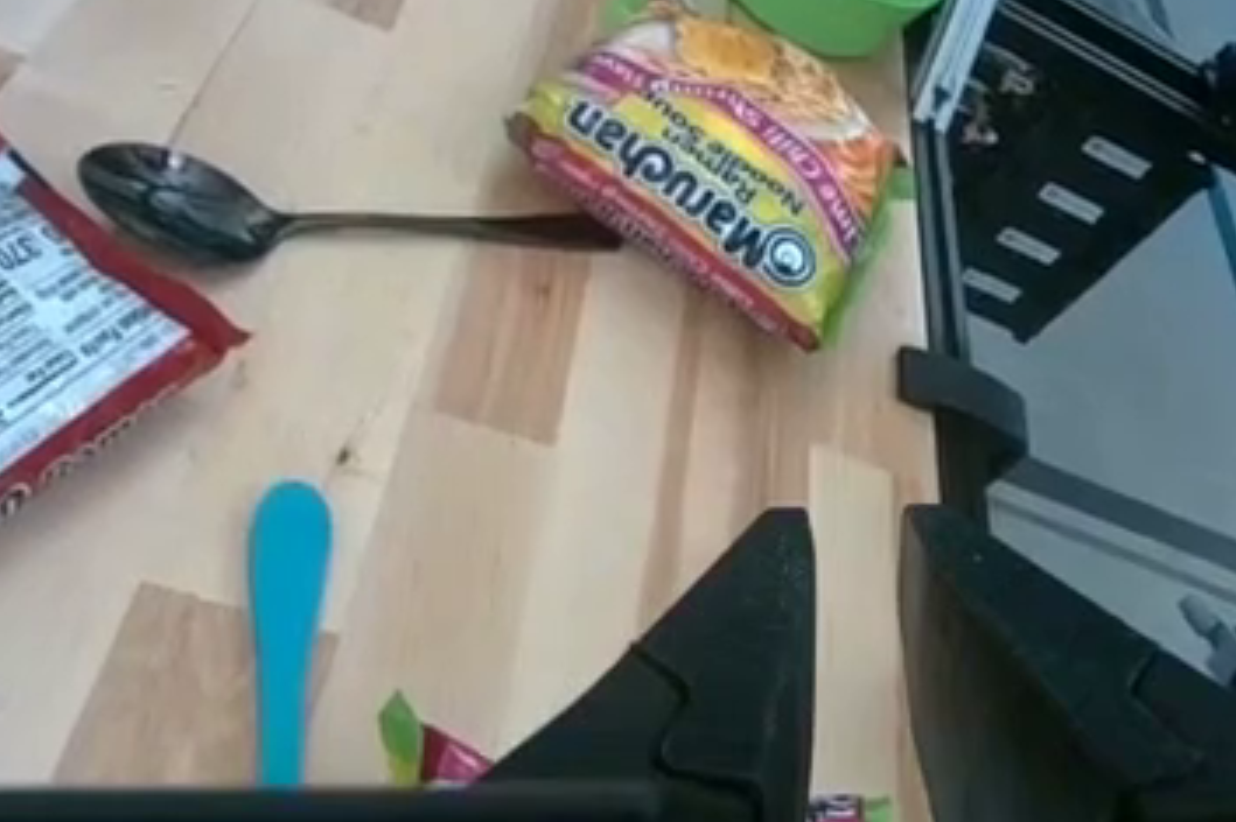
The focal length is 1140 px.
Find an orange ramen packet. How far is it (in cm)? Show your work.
Pixel: (702, 134)
Edge pixels: (585, 57), (864, 243)
Span in the image = √((864 - 585)² + (243 - 57)²) = 335 px
Real span ≈ 11.7 cm
Distance = focal length × real span / span in the image = 1140 × 11.7 / 335 = 39.8 cm
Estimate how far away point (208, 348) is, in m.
0.28
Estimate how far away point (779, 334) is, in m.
0.42
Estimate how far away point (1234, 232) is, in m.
2.79
